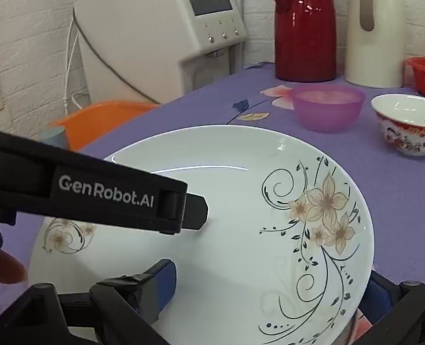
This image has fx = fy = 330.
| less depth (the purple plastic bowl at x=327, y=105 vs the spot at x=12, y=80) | The purple plastic bowl at x=327, y=105. |
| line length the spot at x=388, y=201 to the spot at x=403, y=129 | 3.6 in. |
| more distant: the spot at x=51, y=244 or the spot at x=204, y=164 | The spot at x=204, y=164. |
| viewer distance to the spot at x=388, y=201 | 10.6 in. |
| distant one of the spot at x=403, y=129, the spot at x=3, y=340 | The spot at x=403, y=129. |
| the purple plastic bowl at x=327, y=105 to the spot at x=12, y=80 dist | 35.6 in. |
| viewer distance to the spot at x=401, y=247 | 8.5 in. |
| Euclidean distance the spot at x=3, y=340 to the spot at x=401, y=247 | 9.9 in. |
